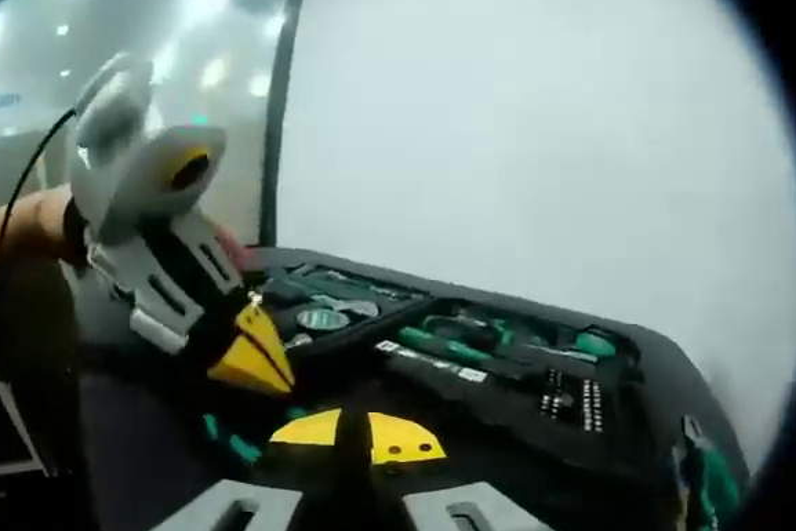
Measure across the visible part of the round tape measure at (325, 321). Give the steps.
True size: about 5.5 cm
Opposite edges: (296, 317), (348, 324)
Size in pixels = sqrt((348 - 296)^2 + (324 - 317)^2) = 52 px
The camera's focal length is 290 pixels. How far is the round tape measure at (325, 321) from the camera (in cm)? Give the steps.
Depth = focal length * true size / size in pixels = 290 * 5.5 / 52 = 30.7 cm
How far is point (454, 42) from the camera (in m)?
0.53
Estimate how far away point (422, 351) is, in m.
0.26
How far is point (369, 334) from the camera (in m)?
0.27
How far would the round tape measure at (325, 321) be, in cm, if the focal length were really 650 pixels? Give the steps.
Depth = focal length * true size / size in pixels = 650 * 5.5 / 52 = 68.8 cm
